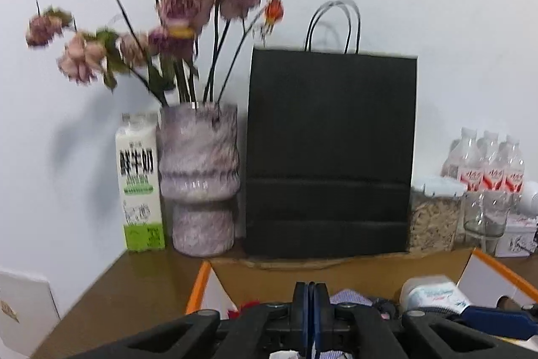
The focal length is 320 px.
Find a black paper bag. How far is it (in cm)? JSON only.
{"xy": [331, 153], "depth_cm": 46.1}
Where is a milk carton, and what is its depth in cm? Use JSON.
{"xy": [141, 187], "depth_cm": 46.1}
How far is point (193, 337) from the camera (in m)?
0.08
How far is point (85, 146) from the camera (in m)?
0.52
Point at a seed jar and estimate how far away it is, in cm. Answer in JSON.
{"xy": [434, 217], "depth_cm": 50.3}
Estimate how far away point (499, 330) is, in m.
0.16
